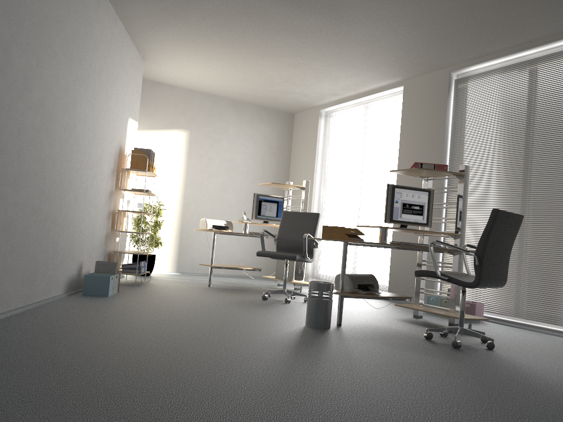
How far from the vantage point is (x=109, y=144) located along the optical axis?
594 centimetres

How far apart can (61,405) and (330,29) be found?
477 centimetres

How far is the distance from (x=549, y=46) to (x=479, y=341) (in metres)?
3.25

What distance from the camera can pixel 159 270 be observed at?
8.27 meters

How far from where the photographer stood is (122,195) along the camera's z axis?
6.77 metres

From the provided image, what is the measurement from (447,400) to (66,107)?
148 inches

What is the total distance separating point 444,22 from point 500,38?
2.33ft

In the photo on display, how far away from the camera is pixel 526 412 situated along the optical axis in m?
2.36

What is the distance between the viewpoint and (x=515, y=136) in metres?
5.66

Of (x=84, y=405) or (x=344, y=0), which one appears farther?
(x=344, y=0)

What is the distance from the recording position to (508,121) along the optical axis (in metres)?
5.75

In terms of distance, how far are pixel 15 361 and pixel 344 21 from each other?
4399 mm

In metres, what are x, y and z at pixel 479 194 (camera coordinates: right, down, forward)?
(2.27, -0.19, 5.98)

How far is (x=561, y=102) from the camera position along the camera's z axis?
5243 millimetres

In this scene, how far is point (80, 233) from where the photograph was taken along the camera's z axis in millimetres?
5175

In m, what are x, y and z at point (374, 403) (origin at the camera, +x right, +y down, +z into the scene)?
(0.41, 0.86, 2.31)

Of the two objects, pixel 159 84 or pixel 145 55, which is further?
pixel 159 84

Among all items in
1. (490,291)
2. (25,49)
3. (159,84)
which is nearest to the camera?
(25,49)

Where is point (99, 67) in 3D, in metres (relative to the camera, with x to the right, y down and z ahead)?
(-1.83, -1.44, 5.33)

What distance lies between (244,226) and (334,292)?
9.53 feet

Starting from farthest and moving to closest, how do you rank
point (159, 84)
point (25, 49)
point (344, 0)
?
point (159, 84) > point (344, 0) > point (25, 49)

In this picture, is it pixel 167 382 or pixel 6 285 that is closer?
pixel 167 382

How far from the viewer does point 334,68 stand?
692cm
